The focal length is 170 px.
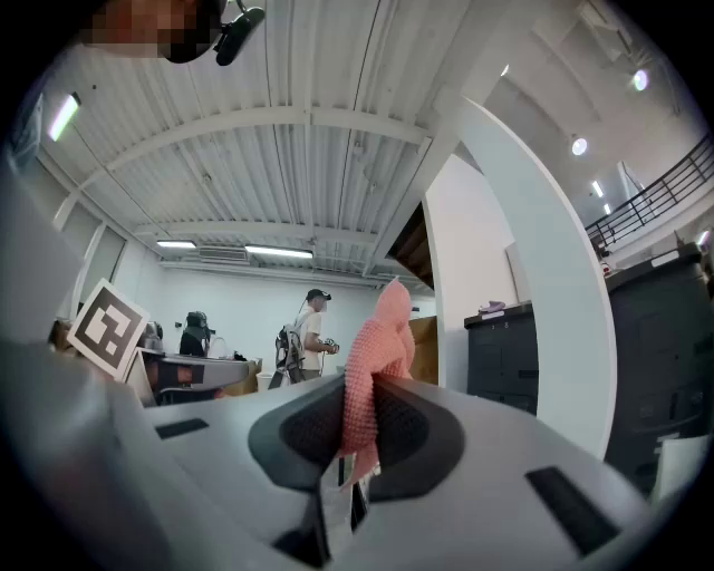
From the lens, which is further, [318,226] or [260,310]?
[260,310]

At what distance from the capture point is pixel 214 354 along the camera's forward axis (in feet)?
9.433

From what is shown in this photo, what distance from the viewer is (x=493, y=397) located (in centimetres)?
65.0

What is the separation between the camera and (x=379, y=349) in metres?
0.102

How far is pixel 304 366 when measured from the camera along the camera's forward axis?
57.89 inches

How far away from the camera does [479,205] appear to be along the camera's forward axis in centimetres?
176.0

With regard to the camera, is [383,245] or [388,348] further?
[383,245]

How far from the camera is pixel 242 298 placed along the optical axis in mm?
3482

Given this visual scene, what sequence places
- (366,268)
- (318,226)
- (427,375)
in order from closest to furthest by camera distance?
(427,375) < (318,226) < (366,268)

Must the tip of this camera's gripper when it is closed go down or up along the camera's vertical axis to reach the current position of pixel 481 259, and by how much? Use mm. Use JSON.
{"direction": "up", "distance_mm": 366}

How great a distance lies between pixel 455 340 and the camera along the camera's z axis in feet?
3.689

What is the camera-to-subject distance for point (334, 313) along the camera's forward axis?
150.76 inches

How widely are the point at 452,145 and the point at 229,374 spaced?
72.30 inches

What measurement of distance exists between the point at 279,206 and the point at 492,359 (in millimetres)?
2875

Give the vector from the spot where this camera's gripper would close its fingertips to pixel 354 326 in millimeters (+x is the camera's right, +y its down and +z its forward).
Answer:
(-127, 762, 3720)

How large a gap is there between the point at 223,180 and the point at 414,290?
4447mm

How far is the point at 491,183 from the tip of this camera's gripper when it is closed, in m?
0.888

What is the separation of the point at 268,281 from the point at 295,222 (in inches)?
75.22

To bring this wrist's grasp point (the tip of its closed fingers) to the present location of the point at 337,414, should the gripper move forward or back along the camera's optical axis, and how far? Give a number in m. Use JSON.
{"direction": "back", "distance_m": 0.020}

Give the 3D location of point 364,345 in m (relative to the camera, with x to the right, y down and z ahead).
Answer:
(0.003, 0.034, 0.102)

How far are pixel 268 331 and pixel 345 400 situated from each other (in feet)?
12.956

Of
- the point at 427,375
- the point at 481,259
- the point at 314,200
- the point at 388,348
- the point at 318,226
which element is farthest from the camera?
the point at 318,226

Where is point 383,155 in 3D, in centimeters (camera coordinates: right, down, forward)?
(23.9, -140.1, 146.1)

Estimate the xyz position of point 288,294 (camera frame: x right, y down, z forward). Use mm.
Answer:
(-1670, 95, 3751)

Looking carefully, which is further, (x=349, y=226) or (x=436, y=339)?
(x=349, y=226)

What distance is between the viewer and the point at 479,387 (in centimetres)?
75.5

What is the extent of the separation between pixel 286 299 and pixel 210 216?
228.5cm
